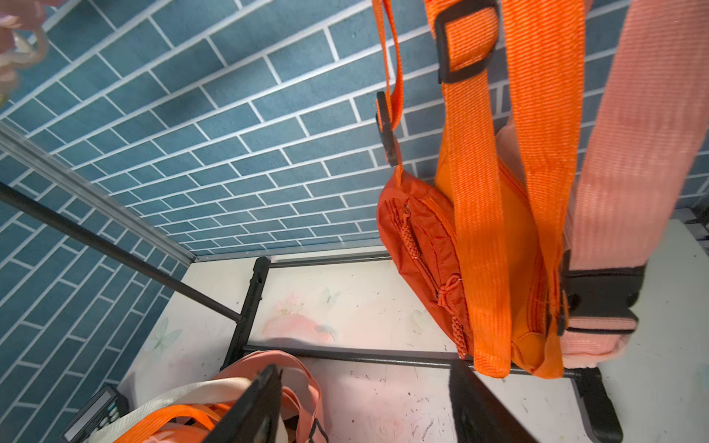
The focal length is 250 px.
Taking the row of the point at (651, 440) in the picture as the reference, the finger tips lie above it.
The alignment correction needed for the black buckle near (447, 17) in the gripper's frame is 41mm to the right and 119mm up.
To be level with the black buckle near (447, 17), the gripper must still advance 87mm.
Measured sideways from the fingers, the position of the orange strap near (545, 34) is 83mm to the right.
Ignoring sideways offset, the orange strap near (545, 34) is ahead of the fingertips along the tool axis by 74mm.
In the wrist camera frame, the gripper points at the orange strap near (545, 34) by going up.
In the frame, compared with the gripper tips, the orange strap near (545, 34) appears higher.
